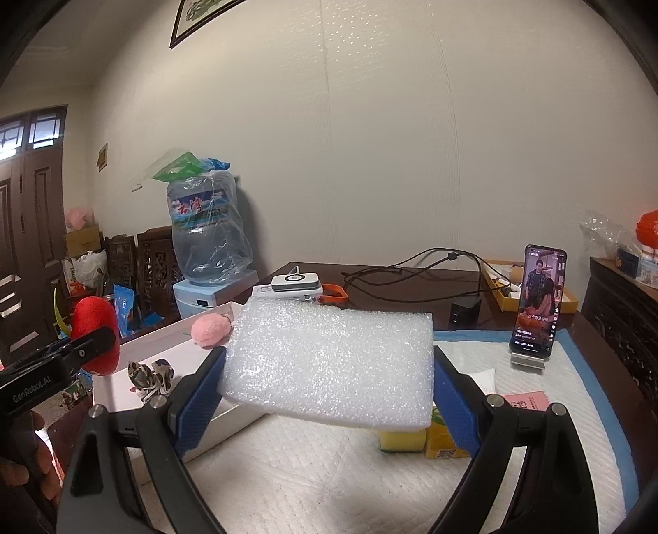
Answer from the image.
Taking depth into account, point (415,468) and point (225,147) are 1111 millimeters apart.
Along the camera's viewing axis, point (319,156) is 761 millimeters out.
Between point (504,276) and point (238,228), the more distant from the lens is point (238,228).
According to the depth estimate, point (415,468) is 173 millimeters from the camera.
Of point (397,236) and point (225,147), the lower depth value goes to point (397,236).
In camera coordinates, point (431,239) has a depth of 718 millimeters.
